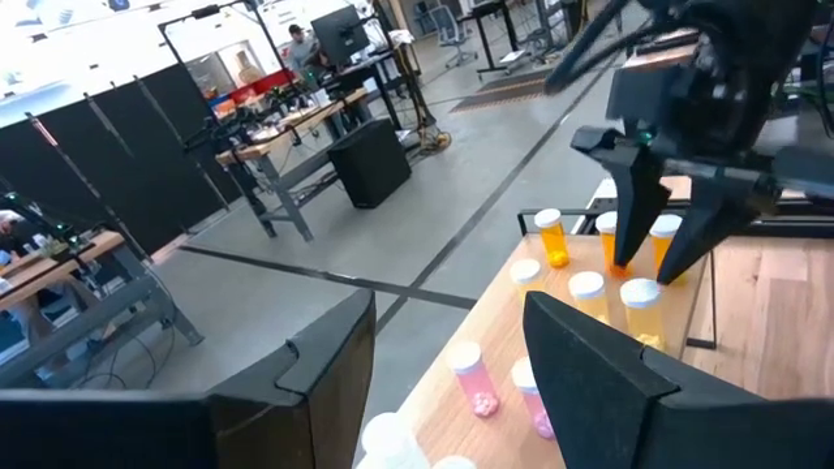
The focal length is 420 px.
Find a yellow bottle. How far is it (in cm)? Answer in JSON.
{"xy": [549, 216], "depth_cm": 43.8}
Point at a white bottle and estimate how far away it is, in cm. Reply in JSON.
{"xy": [388, 442], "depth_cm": 27.9}
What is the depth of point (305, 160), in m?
3.609
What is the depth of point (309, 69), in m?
3.718
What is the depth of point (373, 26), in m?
4.076
